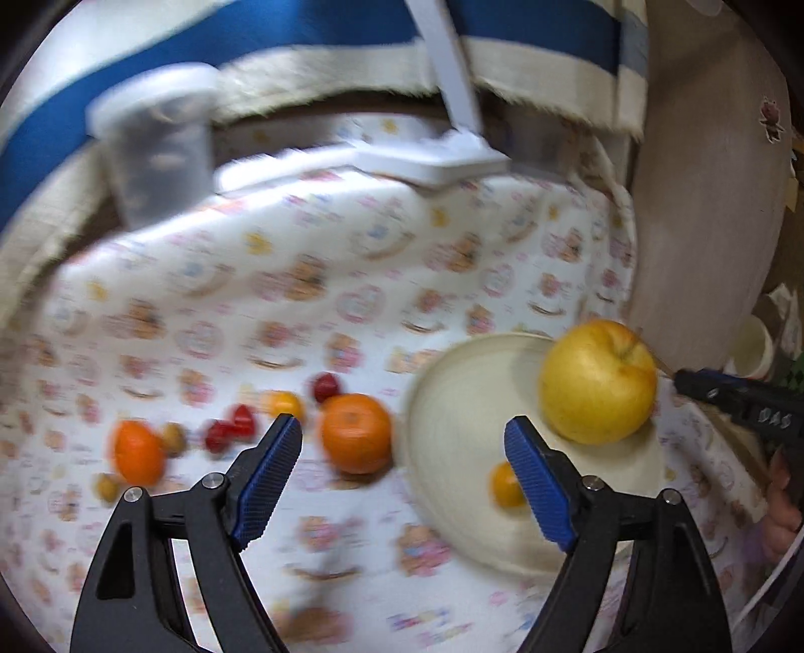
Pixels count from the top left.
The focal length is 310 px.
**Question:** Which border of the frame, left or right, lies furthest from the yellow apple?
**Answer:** left

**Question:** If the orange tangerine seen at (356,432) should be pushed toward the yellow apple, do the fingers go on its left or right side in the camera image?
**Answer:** left

